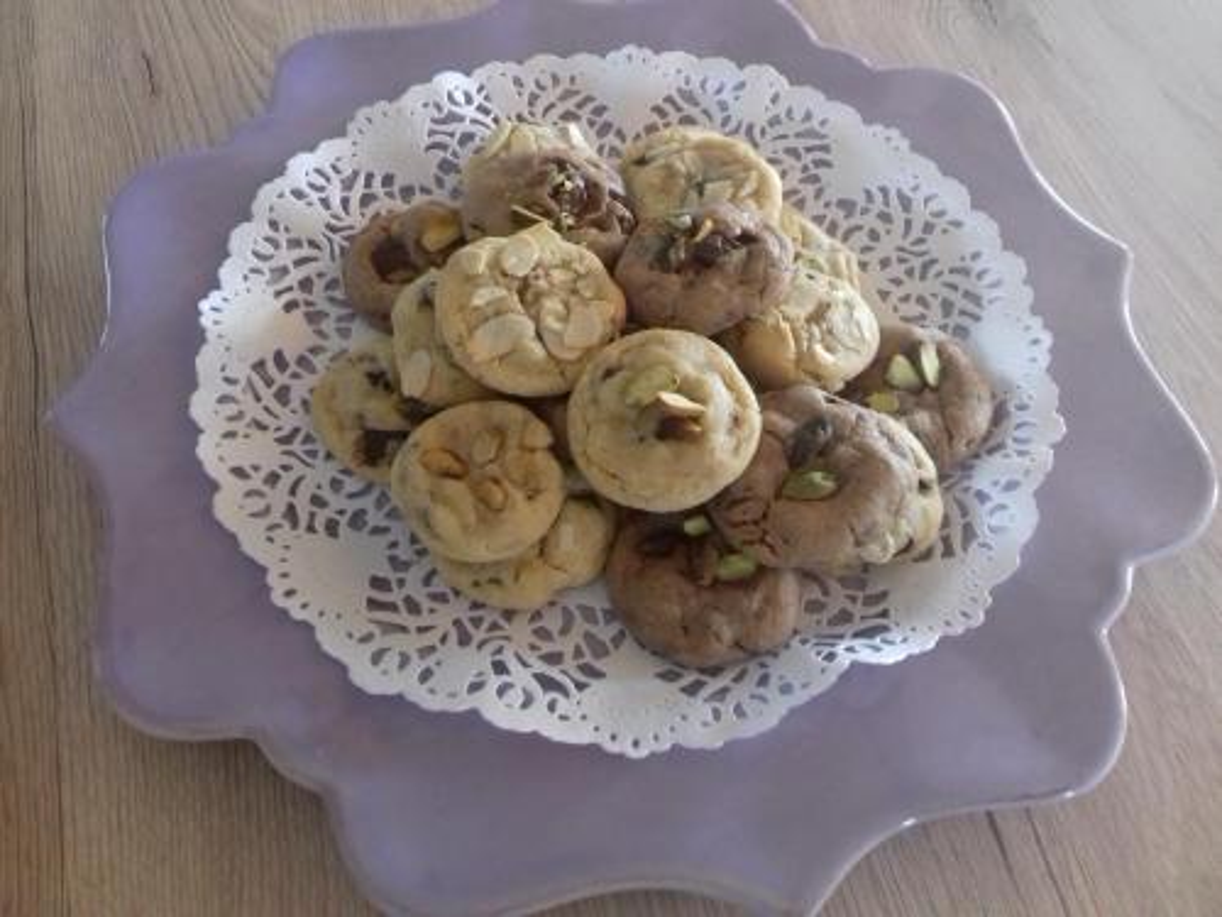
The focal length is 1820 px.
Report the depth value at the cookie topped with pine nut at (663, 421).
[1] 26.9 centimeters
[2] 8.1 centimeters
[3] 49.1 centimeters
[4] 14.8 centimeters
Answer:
3
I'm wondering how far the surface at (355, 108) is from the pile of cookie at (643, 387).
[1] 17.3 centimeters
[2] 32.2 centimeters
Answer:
1
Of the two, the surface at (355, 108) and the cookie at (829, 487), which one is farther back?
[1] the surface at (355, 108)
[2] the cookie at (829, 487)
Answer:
1
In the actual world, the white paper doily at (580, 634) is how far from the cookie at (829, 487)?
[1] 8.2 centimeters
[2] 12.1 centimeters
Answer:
1
